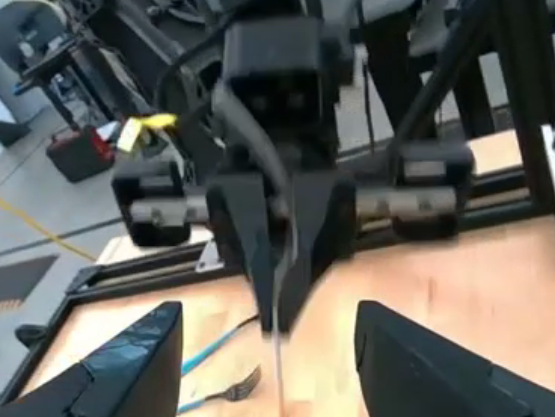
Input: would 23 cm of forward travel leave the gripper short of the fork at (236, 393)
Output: yes
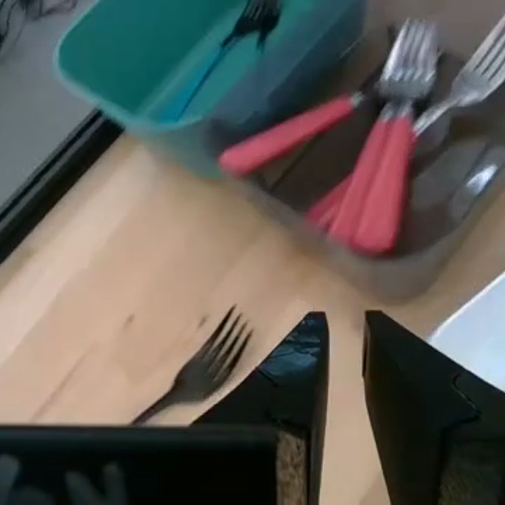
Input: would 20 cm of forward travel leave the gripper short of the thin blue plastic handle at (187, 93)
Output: yes
